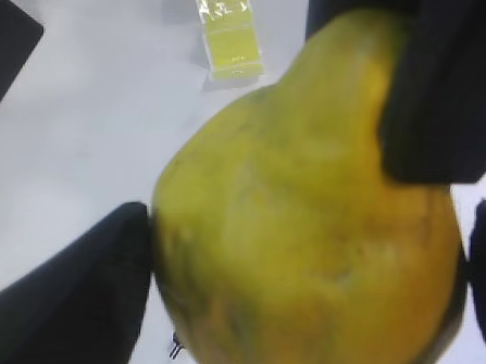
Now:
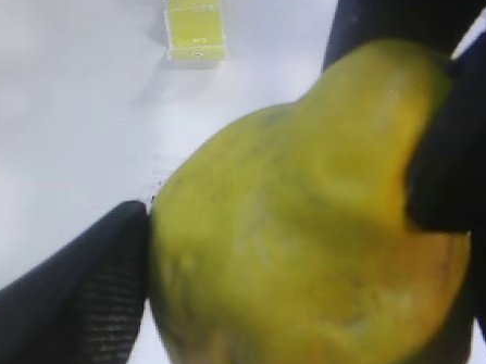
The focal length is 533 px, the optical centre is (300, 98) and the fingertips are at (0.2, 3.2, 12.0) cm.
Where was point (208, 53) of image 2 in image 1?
[247, 70]
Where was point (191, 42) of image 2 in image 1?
[231, 62]
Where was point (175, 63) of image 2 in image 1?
[217, 83]
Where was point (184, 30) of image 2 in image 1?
[223, 51]
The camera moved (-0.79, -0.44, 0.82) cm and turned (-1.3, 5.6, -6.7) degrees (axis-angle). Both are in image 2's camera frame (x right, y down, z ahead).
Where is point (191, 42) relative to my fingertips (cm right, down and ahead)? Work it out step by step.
Match in image 1: (231, 62)
Lens distortion: small
Without the rotation = (231, 62) rotated by (1.3, -5.6, 6.7) degrees = (183, 38)
Disparity in x = 183 - 191 = -8 px, too small to triangulate
Depth ≈ 34.8 cm
Right of the camera = (x - centre x) · depth / focal length = (191 - 300) · 34.8 / 533 = -7.1 cm
Down from the camera = (y - centre y) · depth / focal length = (42 - 98) · 34.8 / 533 = -3.7 cm
Offset = (right, down, depth) - fingertips = (-7.1, -3.7, 34.8) - (0.2, 3.2, 12.0) = (-7.3, -6.9, 22.8) cm
Between the fingers? no
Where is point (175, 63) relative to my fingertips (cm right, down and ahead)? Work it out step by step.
Match in image 1: (217, 83)
Lens distortion: small
Without the rotation = (217, 83) rotated by (1.3, -5.6, 6.7) degrees = (166, 58)
Disparity in x = 166 - 175 = -9 px, too small to triangulate
Depth ≈ 35.7 cm
Right of the camera = (x - centre x) · depth / focal length = (175 - 300) · 35.7 / 533 = -8.4 cm
Down from the camera = (y - centre y) · depth / focal length = (63 - 98) · 35.7 / 533 = -2.3 cm
Offset = (right, down, depth) - fingertips = (-8.4, -2.3, 35.7) - (0.2, 3.2, 12.0) = (-8.6, -5.5, 23.7) cm
Between the fingers? no
